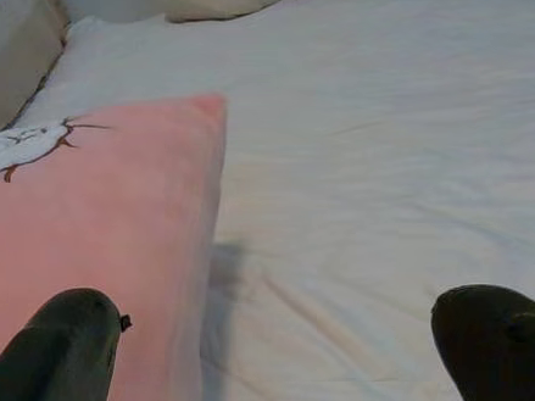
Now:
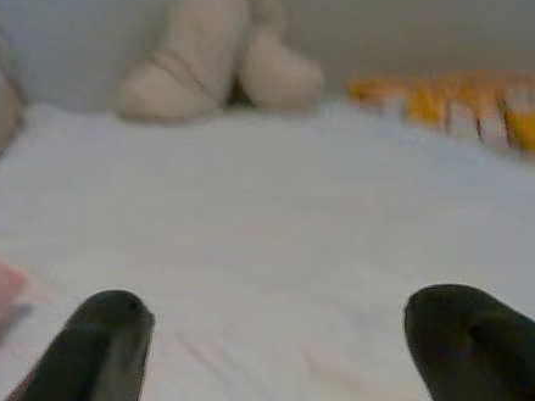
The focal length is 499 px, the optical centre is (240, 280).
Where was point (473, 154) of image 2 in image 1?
out of view
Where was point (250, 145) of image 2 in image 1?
out of view
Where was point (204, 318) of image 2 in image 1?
[338, 243]
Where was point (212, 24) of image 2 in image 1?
out of view
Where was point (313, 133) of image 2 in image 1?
out of view
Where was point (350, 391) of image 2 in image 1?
out of view
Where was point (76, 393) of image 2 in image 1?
on the gripper
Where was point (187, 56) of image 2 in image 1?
out of view
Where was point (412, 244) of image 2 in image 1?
out of view
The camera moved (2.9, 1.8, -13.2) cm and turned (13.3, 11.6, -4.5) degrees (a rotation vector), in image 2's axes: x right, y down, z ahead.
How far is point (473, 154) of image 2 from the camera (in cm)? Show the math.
Match in image 1: out of view, so can't triangulate
Estimated depth ~ 87.5 cm
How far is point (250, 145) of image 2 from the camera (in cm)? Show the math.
Match in image 1: out of view, so can't triangulate
Estimated depth ~ 90.4 cm
